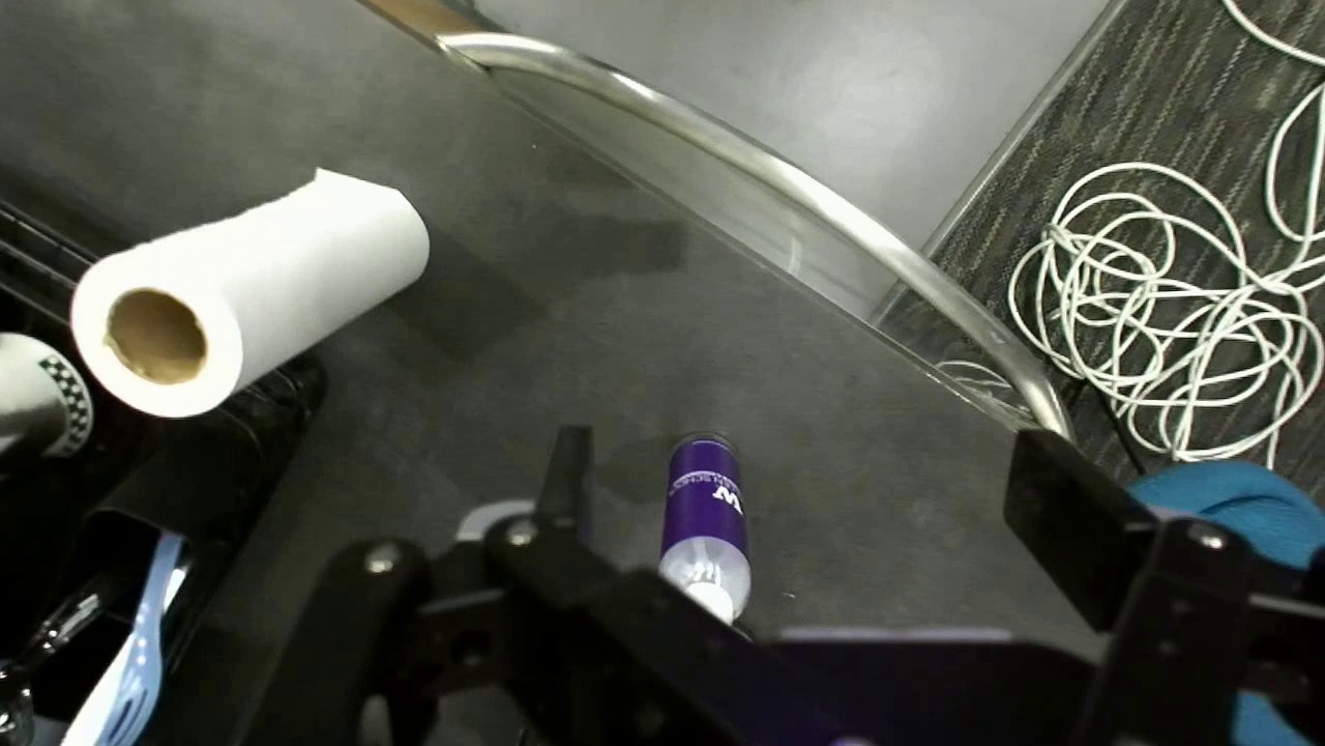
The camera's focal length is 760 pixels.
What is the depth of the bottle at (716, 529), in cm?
41.2
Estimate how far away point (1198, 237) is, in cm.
129.9
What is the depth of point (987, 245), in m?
1.32
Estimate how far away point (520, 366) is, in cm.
50.3
